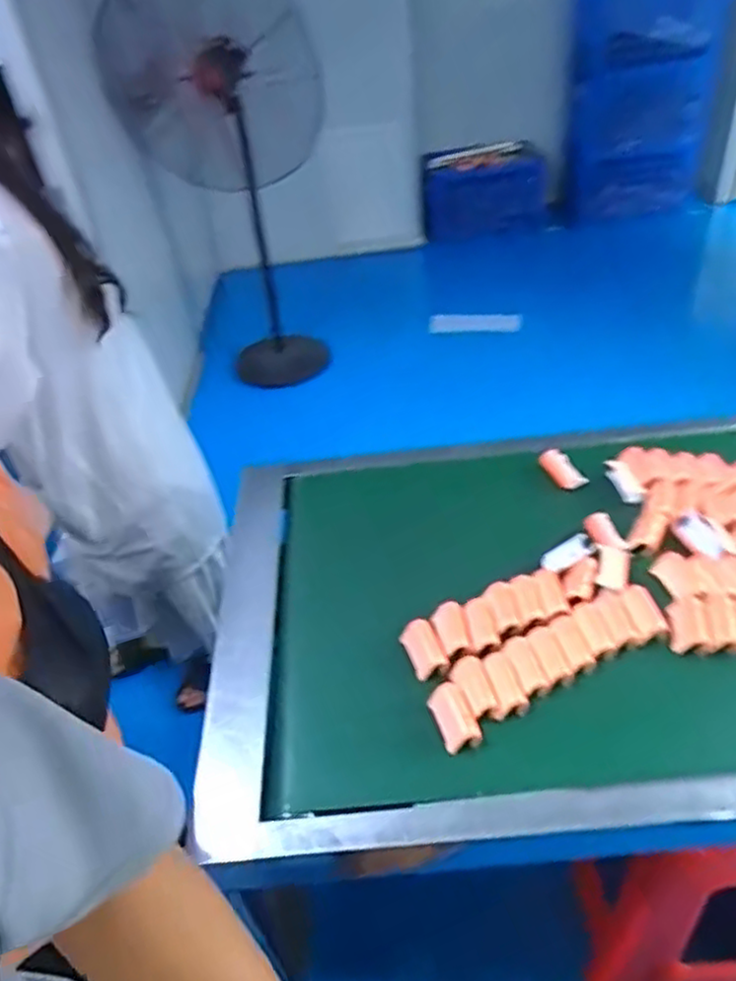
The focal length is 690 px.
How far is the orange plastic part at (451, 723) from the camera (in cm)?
82.9
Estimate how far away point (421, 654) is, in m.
0.898
